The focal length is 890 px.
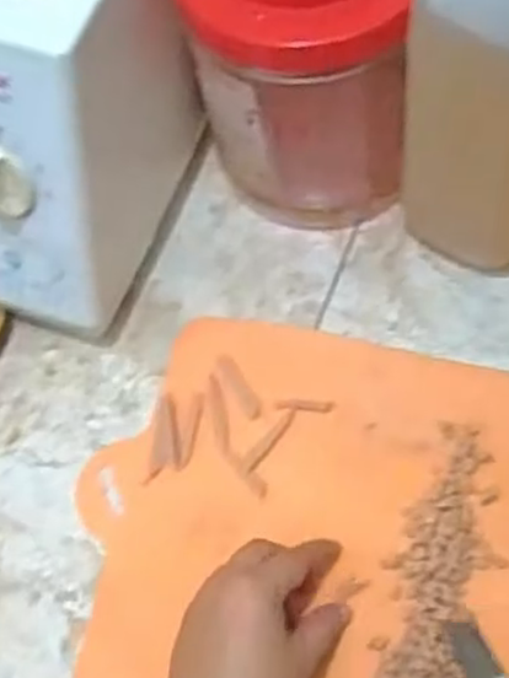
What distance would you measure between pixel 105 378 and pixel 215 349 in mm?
73

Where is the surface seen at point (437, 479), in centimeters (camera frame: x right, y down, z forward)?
(10.7, 8.2, 51.1)

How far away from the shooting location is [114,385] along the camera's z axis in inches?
22.38

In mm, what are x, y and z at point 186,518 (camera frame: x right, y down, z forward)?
(-40, 106, 521)

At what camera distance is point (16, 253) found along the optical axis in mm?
535

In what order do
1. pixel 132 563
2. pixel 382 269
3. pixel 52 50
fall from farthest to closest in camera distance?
pixel 382 269, pixel 132 563, pixel 52 50

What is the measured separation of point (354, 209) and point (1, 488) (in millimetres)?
285

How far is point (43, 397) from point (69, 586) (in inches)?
4.83

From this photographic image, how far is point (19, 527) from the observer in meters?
0.53

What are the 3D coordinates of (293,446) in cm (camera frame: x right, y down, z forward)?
(2.3, 6.4, 52.8)

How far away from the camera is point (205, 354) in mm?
561

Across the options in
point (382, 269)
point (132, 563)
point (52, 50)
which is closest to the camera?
point (52, 50)

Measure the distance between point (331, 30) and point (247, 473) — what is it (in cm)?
24.6

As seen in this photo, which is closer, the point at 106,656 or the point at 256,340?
the point at 106,656

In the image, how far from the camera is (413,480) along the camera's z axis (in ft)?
1.68

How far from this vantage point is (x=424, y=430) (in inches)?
20.69

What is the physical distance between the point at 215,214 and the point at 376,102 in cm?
14.6

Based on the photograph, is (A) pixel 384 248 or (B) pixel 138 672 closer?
(B) pixel 138 672

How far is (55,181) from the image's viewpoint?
49.4cm

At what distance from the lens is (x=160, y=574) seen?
0.51 meters

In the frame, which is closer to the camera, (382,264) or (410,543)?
(410,543)

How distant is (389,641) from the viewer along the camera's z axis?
475mm

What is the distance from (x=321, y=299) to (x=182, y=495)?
6.08 inches
